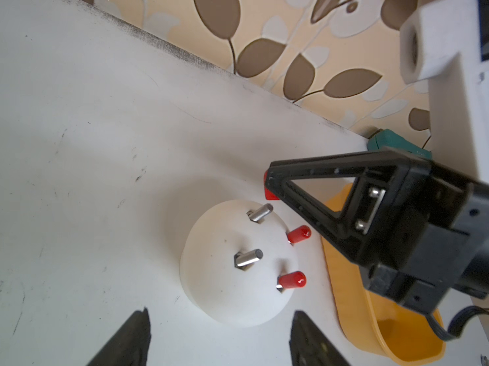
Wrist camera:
- Is the dome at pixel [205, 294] leftwards compared to the claw? (Y/N)
- Y.
- what's the forward distance to the dome from the fingertips along the tool axis
- 0.068 metres.
